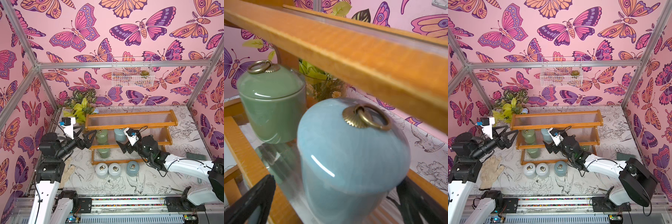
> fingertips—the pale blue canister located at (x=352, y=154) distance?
Close to 38 mm.
